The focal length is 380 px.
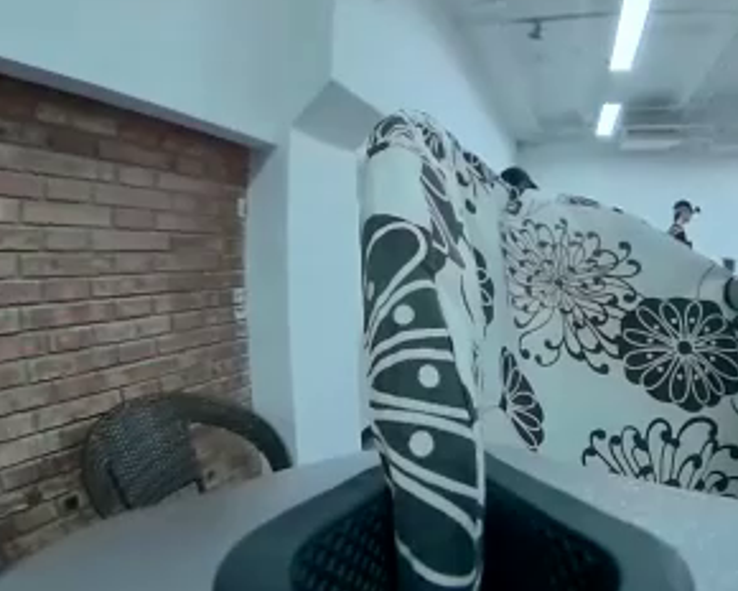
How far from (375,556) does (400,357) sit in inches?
1.85

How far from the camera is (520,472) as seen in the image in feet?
0.270

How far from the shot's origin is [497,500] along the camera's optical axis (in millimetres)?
79

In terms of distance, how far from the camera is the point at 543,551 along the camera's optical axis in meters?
0.066

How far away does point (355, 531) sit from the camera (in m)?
0.077

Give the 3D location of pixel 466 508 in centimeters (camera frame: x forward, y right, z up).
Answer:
(7.7, 1.9, -4.6)

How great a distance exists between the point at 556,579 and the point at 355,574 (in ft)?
0.137

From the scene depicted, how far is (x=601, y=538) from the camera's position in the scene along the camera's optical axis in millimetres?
54

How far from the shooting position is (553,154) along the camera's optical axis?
3938 millimetres

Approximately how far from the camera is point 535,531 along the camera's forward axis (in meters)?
0.068

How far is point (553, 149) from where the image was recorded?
3942 millimetres

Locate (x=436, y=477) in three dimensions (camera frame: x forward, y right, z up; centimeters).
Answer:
(7.9, 1.3, -3.9)

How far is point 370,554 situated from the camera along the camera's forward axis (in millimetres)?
81

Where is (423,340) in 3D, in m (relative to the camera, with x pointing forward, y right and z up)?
(0.087, 0.012, -0.010)
